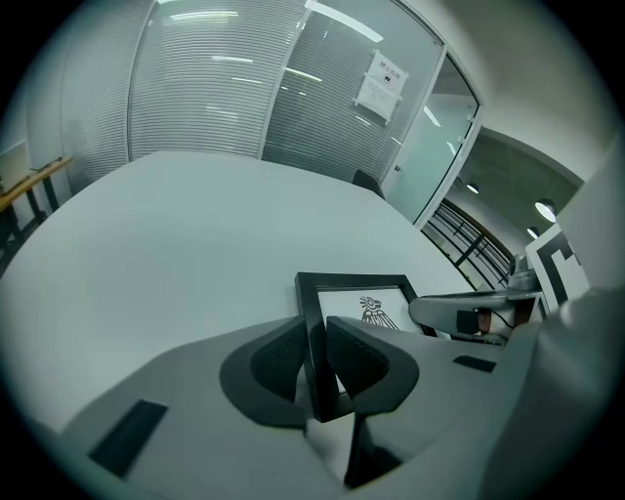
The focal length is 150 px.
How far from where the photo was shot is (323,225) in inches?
10.56

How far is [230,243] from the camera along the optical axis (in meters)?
0.165

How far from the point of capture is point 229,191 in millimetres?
256

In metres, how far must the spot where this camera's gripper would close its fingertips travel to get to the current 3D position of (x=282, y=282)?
0.059

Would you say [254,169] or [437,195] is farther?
[437,195]

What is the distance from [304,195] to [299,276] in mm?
267

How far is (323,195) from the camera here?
1.290ft

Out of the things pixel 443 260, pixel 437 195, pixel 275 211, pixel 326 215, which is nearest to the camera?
pixel 275 211

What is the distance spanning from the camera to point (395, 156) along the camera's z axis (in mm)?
1149

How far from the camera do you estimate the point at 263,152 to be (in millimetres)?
913

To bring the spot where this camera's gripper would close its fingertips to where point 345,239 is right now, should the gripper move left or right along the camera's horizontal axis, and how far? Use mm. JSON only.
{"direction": "right", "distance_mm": 47}

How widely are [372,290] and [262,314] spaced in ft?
0.354

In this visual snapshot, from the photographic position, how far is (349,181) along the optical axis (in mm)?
1231

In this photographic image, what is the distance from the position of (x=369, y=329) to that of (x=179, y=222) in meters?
0.245

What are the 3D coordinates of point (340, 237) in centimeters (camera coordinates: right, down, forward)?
(4.6, -1.7, 25.4)

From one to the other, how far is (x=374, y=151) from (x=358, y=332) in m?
1.424

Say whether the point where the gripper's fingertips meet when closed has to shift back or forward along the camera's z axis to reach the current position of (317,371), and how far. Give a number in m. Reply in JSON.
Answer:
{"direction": "back", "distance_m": 0.021}

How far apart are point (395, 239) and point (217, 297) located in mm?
359

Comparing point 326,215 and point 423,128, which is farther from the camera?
point 423,128

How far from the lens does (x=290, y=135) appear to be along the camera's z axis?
2.874ft

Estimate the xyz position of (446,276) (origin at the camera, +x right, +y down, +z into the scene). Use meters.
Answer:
(0.330, 0.073, 0.290)

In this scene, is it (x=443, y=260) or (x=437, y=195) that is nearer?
(x=443, y=260)

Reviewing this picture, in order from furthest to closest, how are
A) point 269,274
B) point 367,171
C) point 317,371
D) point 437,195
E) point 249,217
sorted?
point 437,195 > point 367,171 > point 249,217 > point 269,274 > point 317,371

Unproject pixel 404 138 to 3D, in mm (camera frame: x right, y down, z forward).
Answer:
(819, -990, 1022)

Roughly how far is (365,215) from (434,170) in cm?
200.1

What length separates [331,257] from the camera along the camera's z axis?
20.6 cm

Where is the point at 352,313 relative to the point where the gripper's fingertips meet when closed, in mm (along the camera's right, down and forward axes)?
(26, 6, 13)
